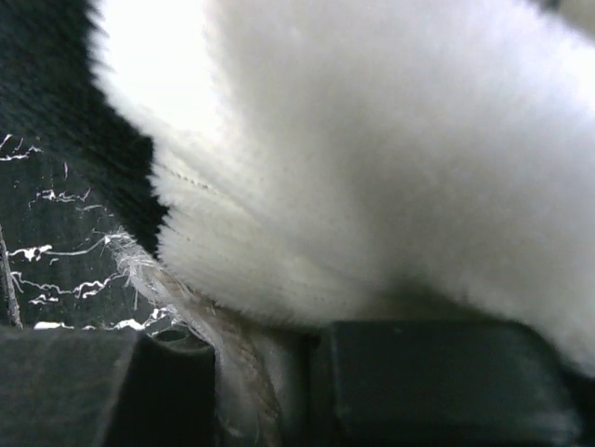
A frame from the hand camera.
From where this photo was taken, how far away is the surface at (67, 202)? Use cm. -> 30 cm
What's the z-distance of the surface at (6, 186) from the camera? Use cm. -> 30 cm
How much farther than the surface at (101, 392) is the surface at (14, 229) from the camera? Use cm. -> 27 cm
Where along the depth axis is the surface at (511, 360), counting from the camera? Use cm. -> 3 cm
What's the z-distance of the surface at (13, 253) from the camera? Use cm. -> 31 cm
Checking: how far is the surface at (75, 250) from my camera right now? Use cm. -> 30 cm
